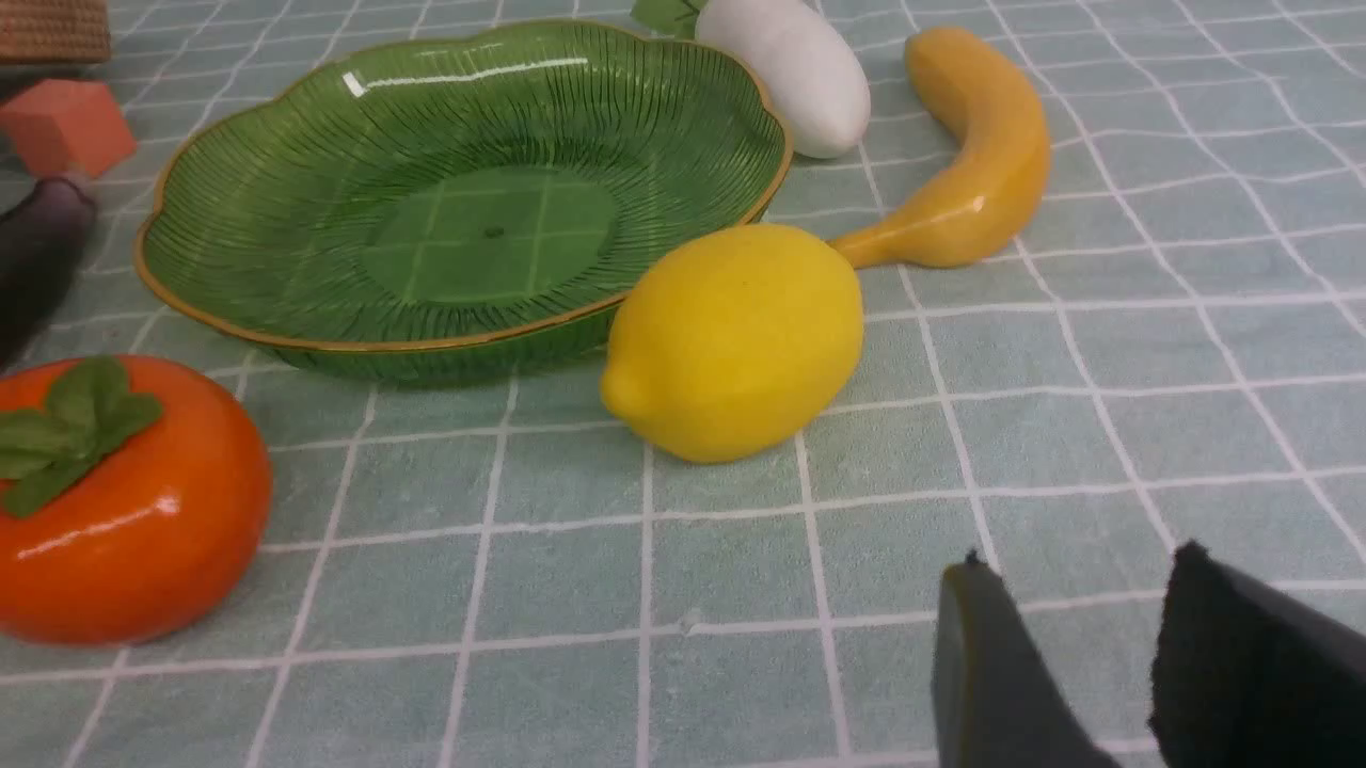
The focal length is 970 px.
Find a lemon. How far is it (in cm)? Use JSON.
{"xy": [737, 326], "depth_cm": 25.9}
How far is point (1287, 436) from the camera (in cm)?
28.9
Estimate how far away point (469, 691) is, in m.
0.25
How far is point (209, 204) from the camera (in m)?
0.39
